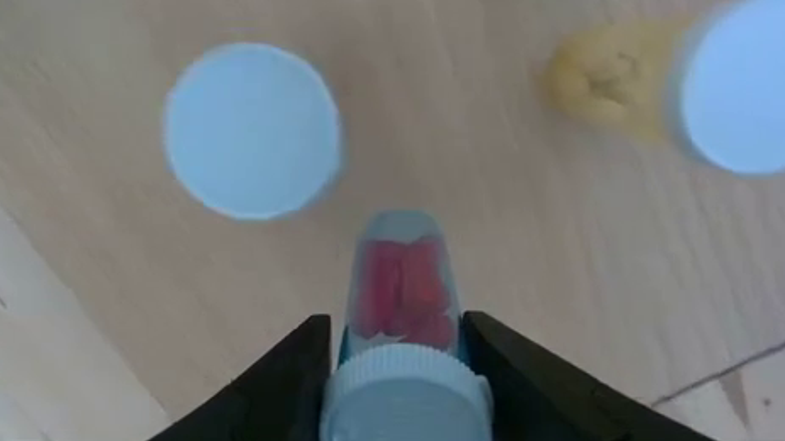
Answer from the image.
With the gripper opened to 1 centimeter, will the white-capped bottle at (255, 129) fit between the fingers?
no
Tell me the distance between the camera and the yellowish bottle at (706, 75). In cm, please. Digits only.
7.8
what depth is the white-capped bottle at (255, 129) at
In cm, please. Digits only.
8.2
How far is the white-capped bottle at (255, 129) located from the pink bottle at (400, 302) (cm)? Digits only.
4.2
